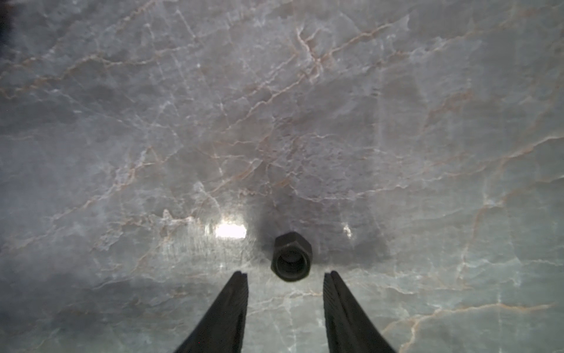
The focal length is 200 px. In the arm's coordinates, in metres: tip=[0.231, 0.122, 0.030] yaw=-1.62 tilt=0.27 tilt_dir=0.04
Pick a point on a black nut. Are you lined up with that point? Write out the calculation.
Black nut: pixel (292, 258)
Where the gripper would land: (284, 274)
Error right in the image: about 0.005 m
Error up in the image: about 0.007 m
Image right, in the arm's axes = (cos(yaw), sin(yaw)) = (cos(-1.62), sin(-1.62)) = (-0.049, -0.999)
Image up, in the arm's axes = (-sin(yaw), cos(yaw)) = (0.999, -0.049)
Move = error right * image right + error up * image up = 0.005 * (-0.049, -0.999) + 0.007 * (0.999, -0.049) = (0.007, -0.005) m
New position = tip + move = (0.231, 0.122) + (0.007, -0.005) = (0.238, 0.117) m
Length of the move = sqrt(0.007^2 + (-0.005)^2) = 0.009 m
Lined up (within 0.02 m)? 0.009 < 0.02, so yes
